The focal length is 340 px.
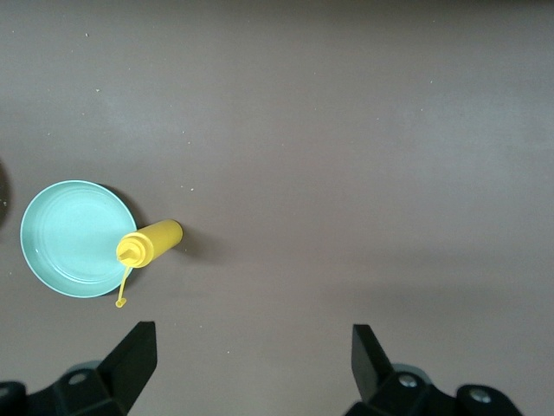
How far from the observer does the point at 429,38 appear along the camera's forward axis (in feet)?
1.727

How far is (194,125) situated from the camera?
55.1 centimetres

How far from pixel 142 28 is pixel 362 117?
383 mm

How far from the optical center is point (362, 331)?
138mm

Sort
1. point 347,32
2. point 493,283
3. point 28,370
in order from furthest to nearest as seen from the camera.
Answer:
point 28,370
point 493,283
point 347,32

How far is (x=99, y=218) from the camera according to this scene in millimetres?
569

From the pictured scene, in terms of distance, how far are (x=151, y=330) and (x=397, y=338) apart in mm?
540

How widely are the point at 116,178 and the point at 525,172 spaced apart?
2.235 ft

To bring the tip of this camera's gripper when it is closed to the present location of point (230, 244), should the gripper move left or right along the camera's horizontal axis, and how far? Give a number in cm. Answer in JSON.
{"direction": "left", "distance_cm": 7.2}

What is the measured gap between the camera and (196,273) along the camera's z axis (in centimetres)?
57.9

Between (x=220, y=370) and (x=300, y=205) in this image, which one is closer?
(x=300, y=205)

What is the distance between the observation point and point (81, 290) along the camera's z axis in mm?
569

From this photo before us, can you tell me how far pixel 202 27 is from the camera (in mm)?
532

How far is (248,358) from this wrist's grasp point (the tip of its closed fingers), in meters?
0.479

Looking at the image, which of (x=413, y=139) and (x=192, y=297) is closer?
(x=413, y=139)

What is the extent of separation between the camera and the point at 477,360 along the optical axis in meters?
0.585

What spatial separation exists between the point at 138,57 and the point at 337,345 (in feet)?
1.933

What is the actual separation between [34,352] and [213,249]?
15.20 inches

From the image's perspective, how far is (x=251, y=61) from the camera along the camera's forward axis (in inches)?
21.14

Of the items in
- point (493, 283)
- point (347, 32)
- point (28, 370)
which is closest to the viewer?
point (347, 32)

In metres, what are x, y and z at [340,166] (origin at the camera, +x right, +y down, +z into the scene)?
(0.101, -0.070, 0.553)

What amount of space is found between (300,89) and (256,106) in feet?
0.250

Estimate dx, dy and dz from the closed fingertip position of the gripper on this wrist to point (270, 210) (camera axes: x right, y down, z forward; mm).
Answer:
(-4, -59, 399)

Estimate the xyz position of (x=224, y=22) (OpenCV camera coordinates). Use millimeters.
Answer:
(-87, -297, 531)

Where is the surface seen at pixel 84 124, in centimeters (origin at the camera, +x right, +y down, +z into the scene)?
(-32.6, -14.2, 55.6)

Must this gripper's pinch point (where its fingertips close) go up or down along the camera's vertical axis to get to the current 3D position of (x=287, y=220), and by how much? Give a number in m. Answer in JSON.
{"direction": "up", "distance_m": 0.041}

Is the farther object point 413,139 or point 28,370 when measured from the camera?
point 28,370
